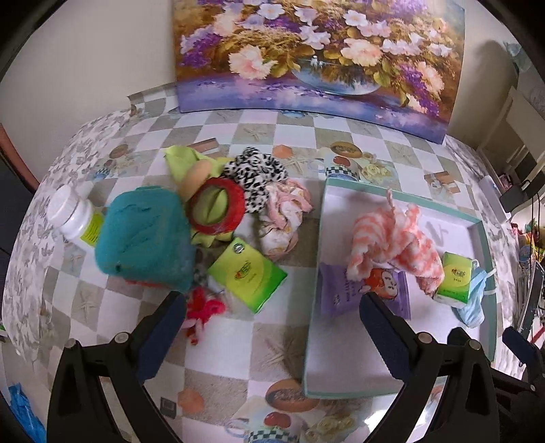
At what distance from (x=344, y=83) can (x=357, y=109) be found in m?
0.060

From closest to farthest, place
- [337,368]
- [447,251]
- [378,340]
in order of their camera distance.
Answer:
[378,340], [337,368], [447,251]

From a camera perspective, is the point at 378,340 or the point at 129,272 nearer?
the point at 378,340

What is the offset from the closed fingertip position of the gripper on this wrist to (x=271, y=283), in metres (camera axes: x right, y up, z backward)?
(0.000, -0.010, -0.059)

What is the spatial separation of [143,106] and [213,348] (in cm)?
54.6

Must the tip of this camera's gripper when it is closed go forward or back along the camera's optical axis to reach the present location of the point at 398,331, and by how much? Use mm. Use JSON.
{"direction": "back", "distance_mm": 62}

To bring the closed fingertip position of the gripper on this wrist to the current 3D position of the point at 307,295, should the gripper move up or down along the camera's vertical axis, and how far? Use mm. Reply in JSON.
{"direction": "down", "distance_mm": 28}

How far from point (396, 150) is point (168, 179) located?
390mm

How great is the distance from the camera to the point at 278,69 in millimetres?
292

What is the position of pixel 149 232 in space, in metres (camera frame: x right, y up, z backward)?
(-0.094, 0.001, -0.142)

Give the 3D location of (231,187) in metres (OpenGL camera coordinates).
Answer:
(-0.036, 0.041, -0.180)

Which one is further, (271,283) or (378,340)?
(271,283)

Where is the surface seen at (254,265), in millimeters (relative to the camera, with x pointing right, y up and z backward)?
(-16, -30, -196)

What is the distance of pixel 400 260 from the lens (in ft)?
0.639

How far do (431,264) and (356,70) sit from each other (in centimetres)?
34.7

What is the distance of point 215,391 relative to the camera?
161 mm

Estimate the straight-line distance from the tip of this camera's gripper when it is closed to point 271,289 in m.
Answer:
0.059

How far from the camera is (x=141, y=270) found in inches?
5.22

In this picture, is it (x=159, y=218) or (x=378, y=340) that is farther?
(x=159, y=218)

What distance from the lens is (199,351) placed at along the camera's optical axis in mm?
179

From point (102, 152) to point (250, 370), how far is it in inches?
19.86

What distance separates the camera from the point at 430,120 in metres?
0.304

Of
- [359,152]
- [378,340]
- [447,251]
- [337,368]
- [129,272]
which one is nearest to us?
[378,340]

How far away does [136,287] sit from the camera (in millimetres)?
207

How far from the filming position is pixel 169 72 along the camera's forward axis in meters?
0.347

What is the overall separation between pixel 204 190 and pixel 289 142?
183mm

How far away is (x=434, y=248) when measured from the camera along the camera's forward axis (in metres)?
0.205
